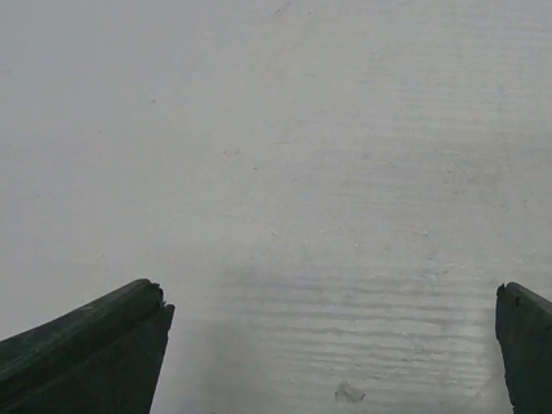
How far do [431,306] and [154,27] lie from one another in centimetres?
15.8

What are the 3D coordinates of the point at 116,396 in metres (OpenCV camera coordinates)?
(-0.033, 0.040, 0.121)

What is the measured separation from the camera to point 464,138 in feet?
0.597

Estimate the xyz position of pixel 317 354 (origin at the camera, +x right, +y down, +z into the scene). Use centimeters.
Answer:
(1.3, 4.6, 17.2)

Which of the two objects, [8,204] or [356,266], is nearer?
[356,266]

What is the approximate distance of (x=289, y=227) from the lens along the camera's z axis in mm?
189

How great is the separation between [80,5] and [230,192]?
0.118 m

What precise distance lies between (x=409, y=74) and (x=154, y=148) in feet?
0.321

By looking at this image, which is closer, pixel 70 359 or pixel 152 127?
pixel 70 359

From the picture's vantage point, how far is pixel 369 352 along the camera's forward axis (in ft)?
0.548

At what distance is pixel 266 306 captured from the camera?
0.182 metres

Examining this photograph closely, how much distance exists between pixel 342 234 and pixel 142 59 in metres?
0.112

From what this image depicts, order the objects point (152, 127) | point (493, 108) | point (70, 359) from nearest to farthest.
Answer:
point (70, 359), point (493, 108), point (152, 127)

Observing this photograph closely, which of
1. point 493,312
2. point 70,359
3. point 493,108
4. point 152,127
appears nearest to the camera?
point 70,359

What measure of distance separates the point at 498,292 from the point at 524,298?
0.127 ft

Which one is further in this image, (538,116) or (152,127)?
(152,127)

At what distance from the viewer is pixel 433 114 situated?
0.617 ft

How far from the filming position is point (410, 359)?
16.3 centimetres

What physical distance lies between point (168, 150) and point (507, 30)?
5.13 inches

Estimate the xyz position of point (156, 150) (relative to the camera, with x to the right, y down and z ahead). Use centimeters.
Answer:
(-4.3, -2.1, 21.6)

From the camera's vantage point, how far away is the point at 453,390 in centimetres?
15.6

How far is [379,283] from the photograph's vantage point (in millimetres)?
174

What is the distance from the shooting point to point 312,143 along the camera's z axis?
198 millimetres
